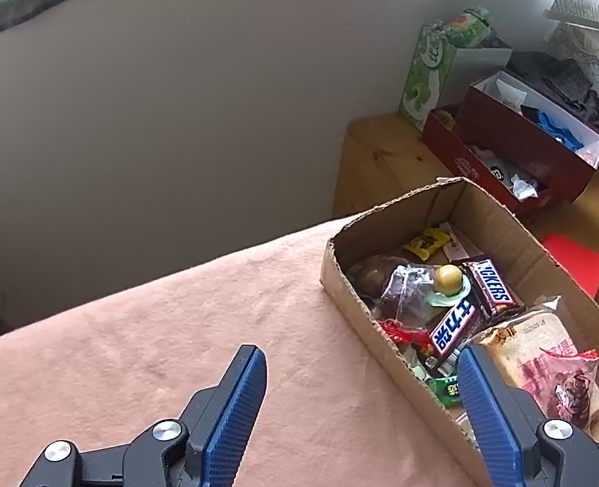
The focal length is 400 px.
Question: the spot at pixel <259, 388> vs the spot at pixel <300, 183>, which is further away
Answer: the spot at pixel <300, 183>

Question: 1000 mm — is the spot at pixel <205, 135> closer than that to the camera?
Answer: yep

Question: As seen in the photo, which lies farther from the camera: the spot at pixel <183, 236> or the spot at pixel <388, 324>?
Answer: the spot at pixel <183, 236>

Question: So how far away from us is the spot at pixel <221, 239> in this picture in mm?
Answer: ~1026 mm

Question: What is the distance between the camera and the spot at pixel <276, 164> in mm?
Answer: ~915 mm

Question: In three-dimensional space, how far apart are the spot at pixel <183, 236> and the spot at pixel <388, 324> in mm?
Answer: ~743 mm

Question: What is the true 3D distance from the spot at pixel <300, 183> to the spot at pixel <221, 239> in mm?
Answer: ~253 mm

